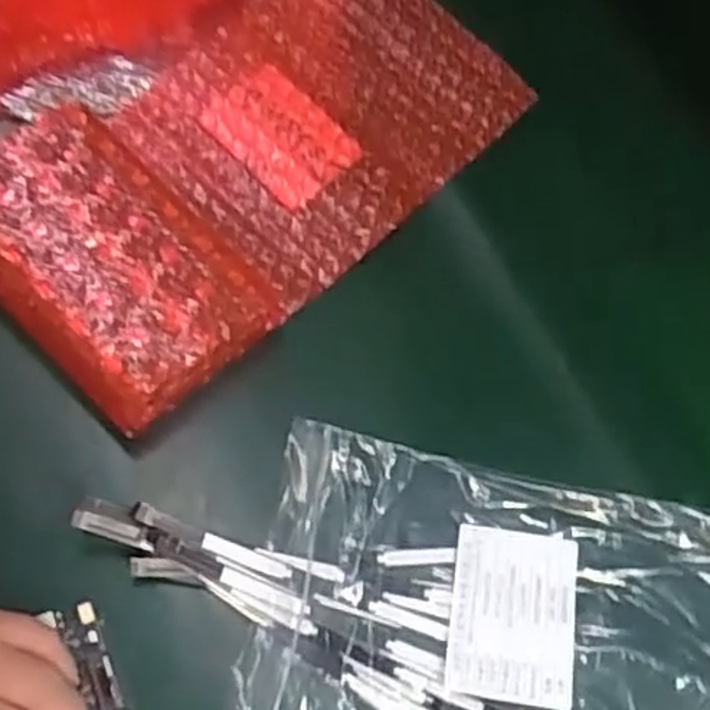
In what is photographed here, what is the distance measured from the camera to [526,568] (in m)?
0.38

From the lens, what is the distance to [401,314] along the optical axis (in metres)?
0.43

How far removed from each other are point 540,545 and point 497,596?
0.096 feet

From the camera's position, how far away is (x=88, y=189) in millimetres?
416

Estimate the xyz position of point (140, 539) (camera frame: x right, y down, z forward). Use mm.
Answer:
(-85, 73, 360)

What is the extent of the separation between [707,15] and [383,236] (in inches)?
41.39

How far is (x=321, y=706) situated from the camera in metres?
0.35

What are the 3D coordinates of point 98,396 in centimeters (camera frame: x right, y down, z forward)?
(-10.8, 1.8, 38.4)

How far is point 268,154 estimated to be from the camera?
45.9 centimetres

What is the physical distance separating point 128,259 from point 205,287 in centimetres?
3.5

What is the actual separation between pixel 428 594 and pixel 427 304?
5.21 inches

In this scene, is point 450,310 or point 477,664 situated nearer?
point 477,664

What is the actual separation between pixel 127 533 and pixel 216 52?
0.26 meters

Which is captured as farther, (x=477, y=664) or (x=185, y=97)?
(x=185, y=97)

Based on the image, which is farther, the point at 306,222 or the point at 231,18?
the point at 231,18

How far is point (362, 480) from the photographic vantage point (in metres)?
0.39

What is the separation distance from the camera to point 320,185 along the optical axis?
0.46 meters

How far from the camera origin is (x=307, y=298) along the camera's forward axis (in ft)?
1.42

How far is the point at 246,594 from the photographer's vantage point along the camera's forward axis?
0.36m

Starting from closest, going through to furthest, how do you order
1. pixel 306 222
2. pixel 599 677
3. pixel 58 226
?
pixel 599 677 < pixel 58 226 < pixel 306 222

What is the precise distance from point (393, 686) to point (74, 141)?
28.0cm

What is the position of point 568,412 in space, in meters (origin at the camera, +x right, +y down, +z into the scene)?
(0.099, 0.027, 0.424)

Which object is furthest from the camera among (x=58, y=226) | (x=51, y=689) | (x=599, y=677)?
(x=58, y=226)
